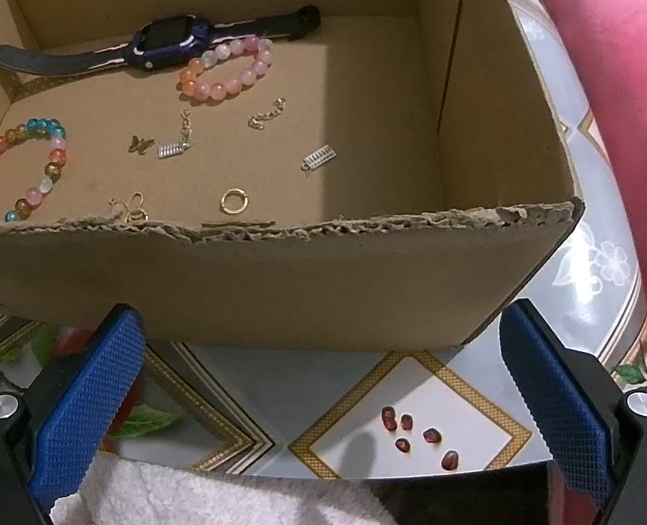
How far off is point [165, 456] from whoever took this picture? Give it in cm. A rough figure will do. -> about 19 cm
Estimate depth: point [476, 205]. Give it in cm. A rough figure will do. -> about 17 cm
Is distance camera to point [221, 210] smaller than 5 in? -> no
